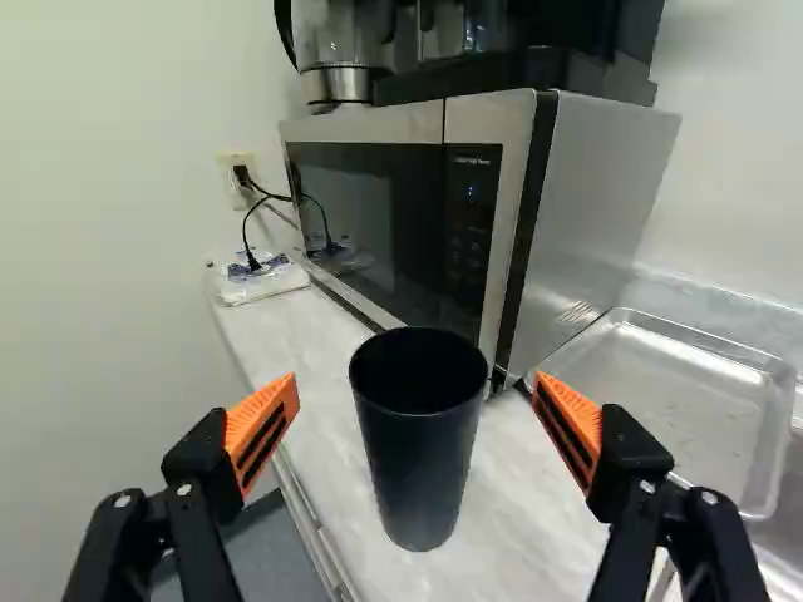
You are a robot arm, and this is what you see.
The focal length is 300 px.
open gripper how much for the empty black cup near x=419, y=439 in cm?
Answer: 6.8
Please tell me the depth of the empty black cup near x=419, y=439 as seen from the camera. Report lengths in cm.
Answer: 16.2
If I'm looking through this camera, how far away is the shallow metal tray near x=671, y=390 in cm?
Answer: 39.4
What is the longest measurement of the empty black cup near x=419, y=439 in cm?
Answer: 17.8
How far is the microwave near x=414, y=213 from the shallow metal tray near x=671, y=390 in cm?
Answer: 41.0
